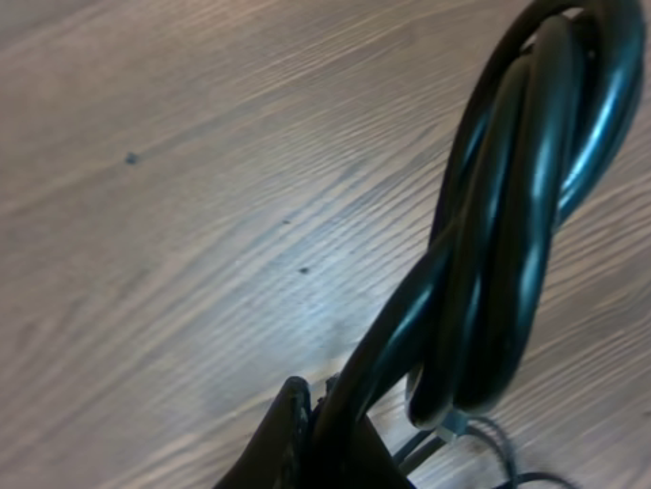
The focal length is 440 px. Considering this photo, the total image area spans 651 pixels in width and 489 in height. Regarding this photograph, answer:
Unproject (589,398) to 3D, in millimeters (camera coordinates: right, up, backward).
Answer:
(183, -107, -304)

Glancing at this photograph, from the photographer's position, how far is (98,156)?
34.8 cm

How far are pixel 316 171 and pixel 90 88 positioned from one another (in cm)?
20.5

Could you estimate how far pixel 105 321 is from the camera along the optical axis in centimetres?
30.7

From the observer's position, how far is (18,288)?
12.29 inches

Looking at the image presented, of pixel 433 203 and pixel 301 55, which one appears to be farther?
pixel 301 55

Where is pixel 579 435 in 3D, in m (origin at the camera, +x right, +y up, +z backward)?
(0.172, -0.129, -0.296)

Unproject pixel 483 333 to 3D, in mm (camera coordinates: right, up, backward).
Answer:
(23, -13, -64)

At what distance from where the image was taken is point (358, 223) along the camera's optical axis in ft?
1.11

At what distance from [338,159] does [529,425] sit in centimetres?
23.7

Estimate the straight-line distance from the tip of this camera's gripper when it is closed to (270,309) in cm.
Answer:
22.3

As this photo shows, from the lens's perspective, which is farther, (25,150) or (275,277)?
(25,150)

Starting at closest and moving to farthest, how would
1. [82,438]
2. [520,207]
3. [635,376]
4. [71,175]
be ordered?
[520,207], [82,438], [635,376], [71,175]

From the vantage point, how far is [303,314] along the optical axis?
31.5cm

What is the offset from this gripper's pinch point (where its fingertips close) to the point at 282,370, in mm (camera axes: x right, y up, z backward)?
(-28, -52, -207)

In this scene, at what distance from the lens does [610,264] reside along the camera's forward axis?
1.102 feet

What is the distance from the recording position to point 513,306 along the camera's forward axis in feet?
0.20

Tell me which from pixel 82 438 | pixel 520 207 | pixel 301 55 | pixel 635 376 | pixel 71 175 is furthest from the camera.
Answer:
pixel 301 55

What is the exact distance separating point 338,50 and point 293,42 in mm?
40

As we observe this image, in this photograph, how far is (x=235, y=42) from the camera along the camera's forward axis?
388 millimetres

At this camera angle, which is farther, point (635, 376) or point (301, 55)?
point (301, 55)

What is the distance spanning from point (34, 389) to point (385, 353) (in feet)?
1.02

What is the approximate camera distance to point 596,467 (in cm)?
29.0

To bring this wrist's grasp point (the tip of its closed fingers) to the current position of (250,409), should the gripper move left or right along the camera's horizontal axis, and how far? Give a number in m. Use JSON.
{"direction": "left", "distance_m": 0.049}

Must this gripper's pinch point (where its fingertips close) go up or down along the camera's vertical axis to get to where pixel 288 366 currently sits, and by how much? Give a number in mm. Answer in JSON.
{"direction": "down", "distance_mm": 50}

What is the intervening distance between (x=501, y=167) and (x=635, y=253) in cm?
35.0
